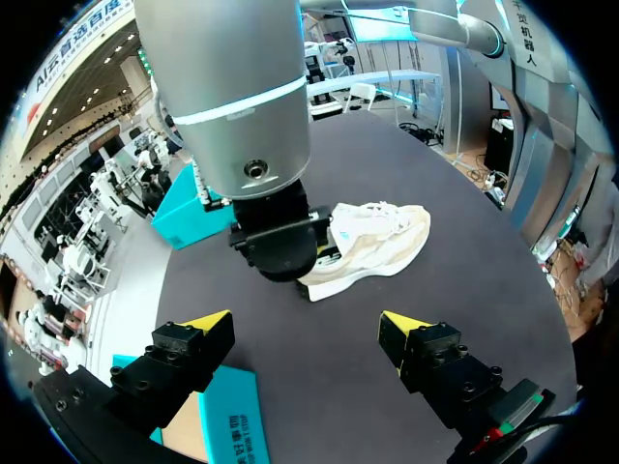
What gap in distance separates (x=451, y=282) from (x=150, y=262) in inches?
37.49

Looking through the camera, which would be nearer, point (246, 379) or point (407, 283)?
point (246, 379)

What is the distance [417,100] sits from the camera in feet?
7.513

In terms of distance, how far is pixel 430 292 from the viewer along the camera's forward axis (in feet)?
1.005

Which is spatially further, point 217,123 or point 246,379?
point 246,379

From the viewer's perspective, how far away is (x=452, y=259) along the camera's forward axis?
1.074 ft

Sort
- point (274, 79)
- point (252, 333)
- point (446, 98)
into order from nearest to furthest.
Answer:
point (274, 79), point (252, 333), point (446, 98)

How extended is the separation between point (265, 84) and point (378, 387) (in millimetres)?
368

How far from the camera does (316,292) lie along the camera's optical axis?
1.156 feet

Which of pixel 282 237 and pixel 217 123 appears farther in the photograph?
pixel 282 237

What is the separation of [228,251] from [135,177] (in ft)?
18.743

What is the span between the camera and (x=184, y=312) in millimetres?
429

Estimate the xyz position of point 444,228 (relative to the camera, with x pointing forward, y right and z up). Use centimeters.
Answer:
(37.4, 29.8, 1.8)

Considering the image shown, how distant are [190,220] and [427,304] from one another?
0.618 meters

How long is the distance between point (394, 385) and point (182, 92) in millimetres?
393

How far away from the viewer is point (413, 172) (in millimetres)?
513

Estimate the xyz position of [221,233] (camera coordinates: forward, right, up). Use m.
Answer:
(0.581, -0.258, 0.011)

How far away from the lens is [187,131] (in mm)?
94

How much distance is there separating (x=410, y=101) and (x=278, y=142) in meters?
4.149

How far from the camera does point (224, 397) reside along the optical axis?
19.7 cm

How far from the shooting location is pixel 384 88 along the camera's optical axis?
3404 millimetres

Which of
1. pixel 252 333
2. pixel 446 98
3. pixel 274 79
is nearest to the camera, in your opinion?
pixel 274 79

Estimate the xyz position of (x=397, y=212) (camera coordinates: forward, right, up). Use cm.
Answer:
(33.1, 15.8, 4.3)
